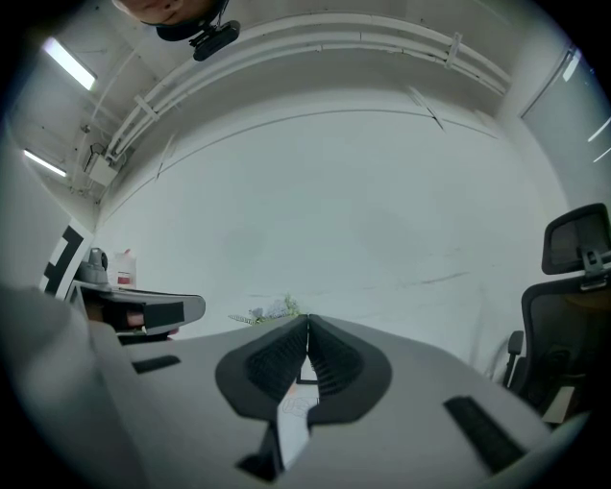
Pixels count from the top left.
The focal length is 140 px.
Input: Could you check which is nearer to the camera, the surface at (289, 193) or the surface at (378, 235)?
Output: Pretty sure it's the surface at (378, 235).
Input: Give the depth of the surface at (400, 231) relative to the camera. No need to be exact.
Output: About 575 millimeters from the camera.
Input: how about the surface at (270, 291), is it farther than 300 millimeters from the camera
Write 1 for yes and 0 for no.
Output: 1
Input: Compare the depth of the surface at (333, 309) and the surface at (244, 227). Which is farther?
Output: That's the surface at (244, 227).
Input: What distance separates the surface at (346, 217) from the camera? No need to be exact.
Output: I'd say 629 millimeters.
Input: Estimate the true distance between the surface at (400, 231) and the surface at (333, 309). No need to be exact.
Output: Approximately 446 millimeters.
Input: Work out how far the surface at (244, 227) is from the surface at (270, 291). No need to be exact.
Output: Just about 347 millimeters.
